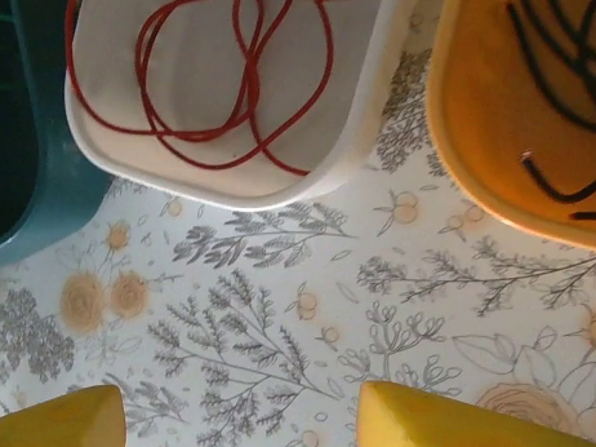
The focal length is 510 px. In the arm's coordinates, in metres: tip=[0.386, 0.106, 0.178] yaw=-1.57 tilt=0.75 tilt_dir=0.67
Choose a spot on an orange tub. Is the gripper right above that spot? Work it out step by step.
Orange tub: at (463, 101)
Where the gripper would land: (413, 329)
Offset right in the picture ~ 0.032 m
Offset up in the picture ~ 0.089 m
Picture right, in the arm's axes = (cos(yaw), sin(yaw)) = (cos(-1.57), sin(-1.57)) = (0.001, -1.000)
Picture up, in the arm's axes = (-sin(yaw), cos(yaw)) = (1.000, 0.001)
Move = offset right * picture right + offset up * picture up = 0.032 * (0.001, -1.000) + 0.089 * (1.000, 0.001) = (0.089, -0.032) m
New position = tip + move = (0.386, 0.106) + (0.089, -0.032) = (0.475, 0.074) m
Distance to move = sqrt(0.089**2 + (-0.032)**2) = 0.095 m
Lined up (within 0.02 m)? 0.095 >= 0.02, so no
